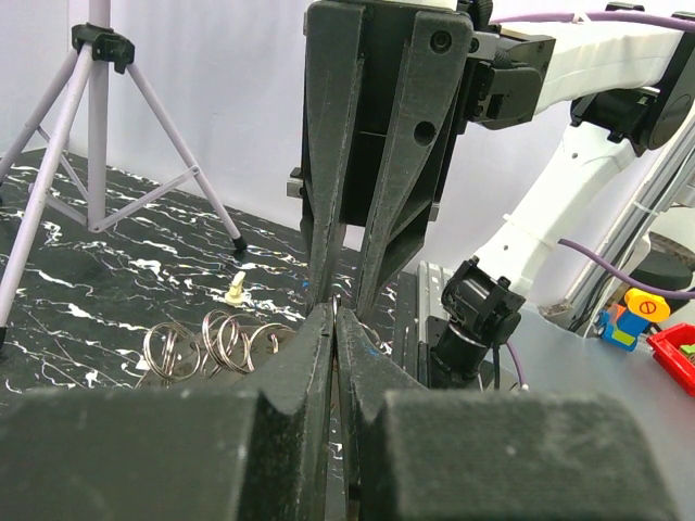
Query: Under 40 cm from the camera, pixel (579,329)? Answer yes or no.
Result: No
